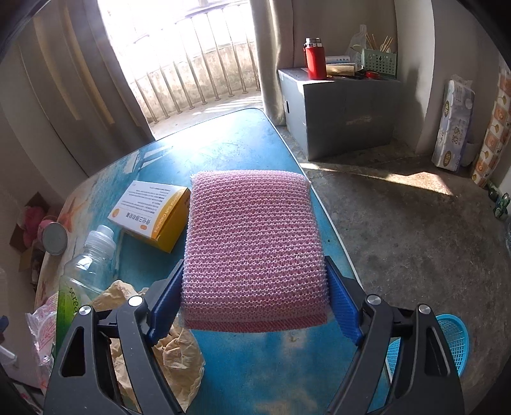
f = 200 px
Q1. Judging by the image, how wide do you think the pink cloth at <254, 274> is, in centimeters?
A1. The pink cloth at <254, 274>: about 7.3 centimeters.

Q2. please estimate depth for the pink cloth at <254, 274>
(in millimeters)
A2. It's roughly 91 millimeters from the lens.

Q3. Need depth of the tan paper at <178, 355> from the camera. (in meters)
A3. I'd estimate 0.101 meters.

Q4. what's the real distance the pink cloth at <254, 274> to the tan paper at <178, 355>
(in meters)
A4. 0.086 meters or so.

